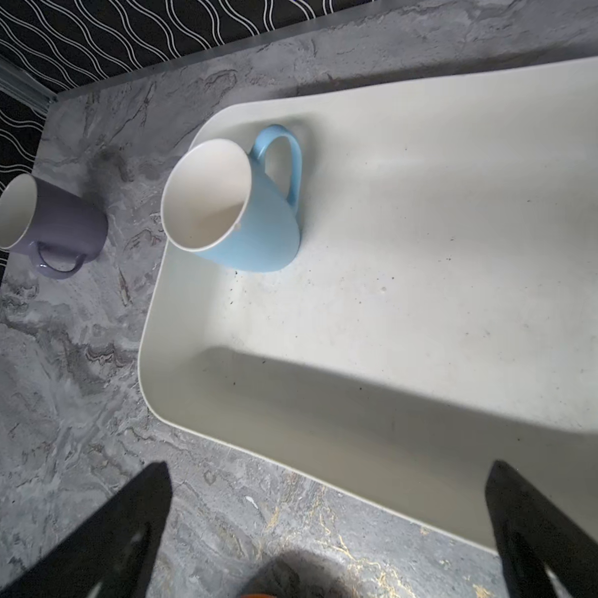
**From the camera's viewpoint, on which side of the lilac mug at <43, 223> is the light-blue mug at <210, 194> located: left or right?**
right

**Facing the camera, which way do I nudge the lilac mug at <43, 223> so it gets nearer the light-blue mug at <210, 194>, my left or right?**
left

